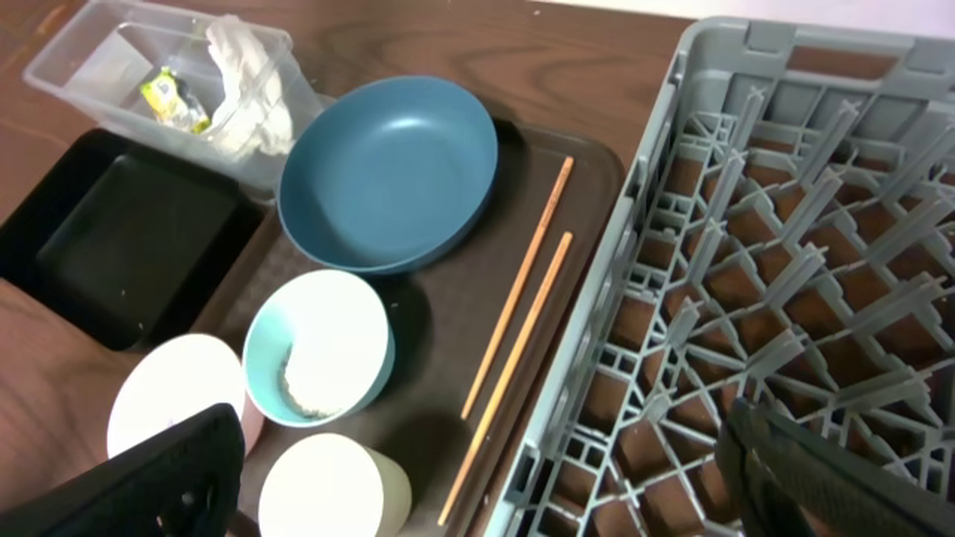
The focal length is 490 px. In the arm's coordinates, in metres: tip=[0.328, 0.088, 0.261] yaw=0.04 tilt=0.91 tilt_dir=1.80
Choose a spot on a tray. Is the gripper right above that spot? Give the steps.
Tray: at (445, 299)
Where the gripper would land: (564, 490)
Gap right in the image ≈ -0.088 m
Gap up in the image ≈ 0.145 m
Image right, in the arm's axes = (cos(yaw), sin(yaw)) = (cos(0.04), sin(0.04)) = (0.999, 0.040)
Image up, in the arm's axes = (-sin(yaw), cos(yaw)) = (-0.040, 0.999)
Move = gap right × image right + gap up × image up = -0.088 × (0.999, 0.040) + 0.145 × (-0.040, 0.999) = (-0.094, 0.141) m
Goal = tip + move = (0.328, 0.088) + (-0.094, 0.141) = (0.234, 0.229) m
Distance to move = √((-0.094)² + 0.141²) = 0.169 m
Lined up (within 0.02 m)? 0.169 ≥ 0.02, so no
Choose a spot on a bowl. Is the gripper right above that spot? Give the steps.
Bowl: at (320, 330)
Where the gripper would land: (564, 490)
Gap right in the image ≈ -0.194 m
Gap up in the image ≈ 0.122 m
Image right, in the arm's axes = (cos(yaw), sin(yaw)) = (cos(0.04), sin(0.04)) = (0.999, 0.040)
Image up, in the arm's axes = (-sin(yaw), cos(yaw)) = (-0.040, 0.999)
Move = gap right × image right + gap up × image up = -0.194 × (0.999, 0.040) + 0.122 × (-0.040, 0.999) = (-0.199, 0.114) m
Goal = tip + move = (0.328, 0.088) + (-0.199, 0.114) = (0.129, 0.202) m
Distance to move = √((-0.199)² + 0.114²) = 0.229 m
Lined up (within 0.02 m)? 0.229 ≥ 0.02, so no
